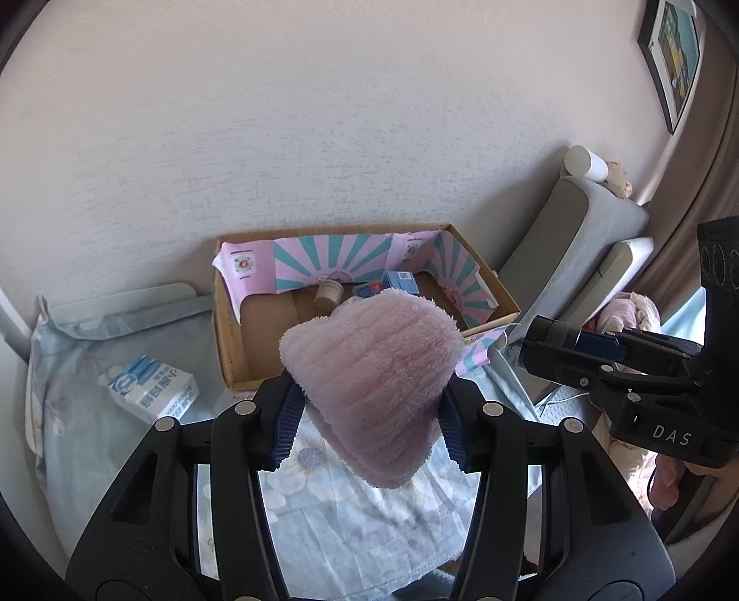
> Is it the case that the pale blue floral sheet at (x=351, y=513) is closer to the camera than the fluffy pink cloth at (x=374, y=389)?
no
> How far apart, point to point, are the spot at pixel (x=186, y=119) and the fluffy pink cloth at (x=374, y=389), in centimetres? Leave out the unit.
25.5
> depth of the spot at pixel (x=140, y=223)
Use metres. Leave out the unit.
0.213
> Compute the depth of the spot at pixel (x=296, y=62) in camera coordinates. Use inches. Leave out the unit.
6.7
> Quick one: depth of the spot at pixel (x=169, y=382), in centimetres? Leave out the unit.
22.2
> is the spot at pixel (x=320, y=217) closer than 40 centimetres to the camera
yes
